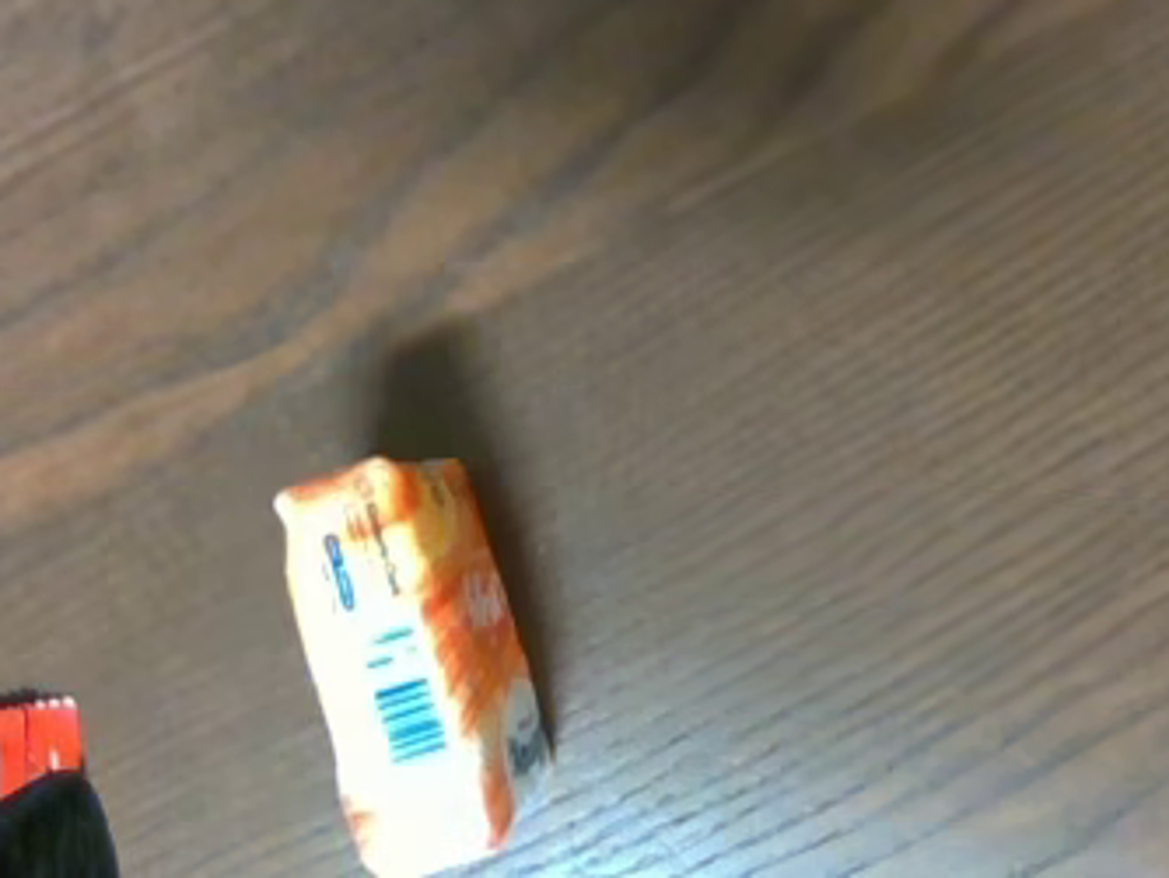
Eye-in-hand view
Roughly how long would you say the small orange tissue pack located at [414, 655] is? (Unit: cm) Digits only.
7.4
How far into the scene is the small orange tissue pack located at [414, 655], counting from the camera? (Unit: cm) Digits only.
20.5
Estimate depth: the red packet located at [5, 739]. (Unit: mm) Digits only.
266
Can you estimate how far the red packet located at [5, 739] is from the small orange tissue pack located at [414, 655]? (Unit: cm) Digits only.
13.0
